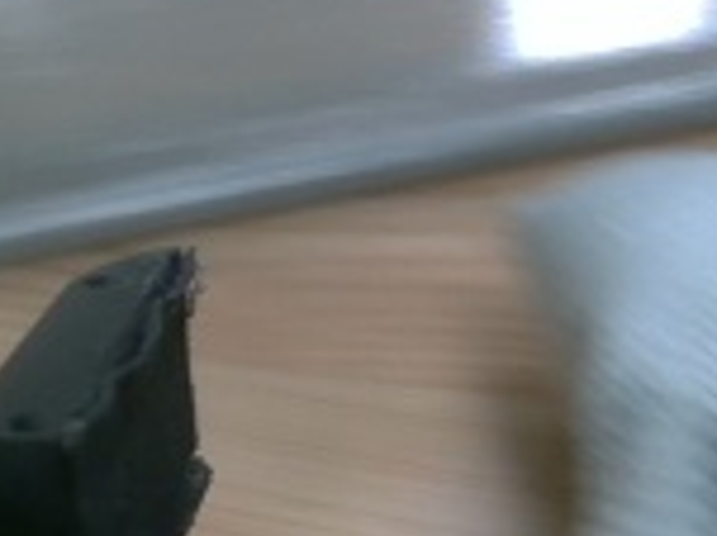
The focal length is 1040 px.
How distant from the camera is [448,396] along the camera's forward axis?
0.553 feet

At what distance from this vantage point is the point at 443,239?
18.9cm

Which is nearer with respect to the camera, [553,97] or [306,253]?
[306,253]

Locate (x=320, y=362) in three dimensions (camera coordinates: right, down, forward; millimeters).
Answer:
(-6, 16, 172)

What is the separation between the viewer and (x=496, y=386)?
0.17 m

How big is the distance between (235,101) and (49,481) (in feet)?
0.49

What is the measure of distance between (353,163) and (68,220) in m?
0.05

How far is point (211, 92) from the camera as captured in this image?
213mm

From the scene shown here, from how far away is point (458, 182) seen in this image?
0.20m

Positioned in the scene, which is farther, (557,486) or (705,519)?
(557,486)

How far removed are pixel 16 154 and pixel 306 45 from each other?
64mm

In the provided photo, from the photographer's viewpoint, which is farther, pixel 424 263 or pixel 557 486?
pixel 424 263

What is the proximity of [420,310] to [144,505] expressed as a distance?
0.10 meters

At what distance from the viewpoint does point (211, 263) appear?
18.5cm

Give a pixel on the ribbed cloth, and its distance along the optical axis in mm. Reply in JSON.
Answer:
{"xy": [671, 320], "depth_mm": 130}

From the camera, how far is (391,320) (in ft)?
0.58

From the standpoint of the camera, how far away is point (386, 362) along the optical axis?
0.566 feet

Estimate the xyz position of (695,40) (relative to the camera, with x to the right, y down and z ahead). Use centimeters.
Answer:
(7.4, -5.0, 22.4)
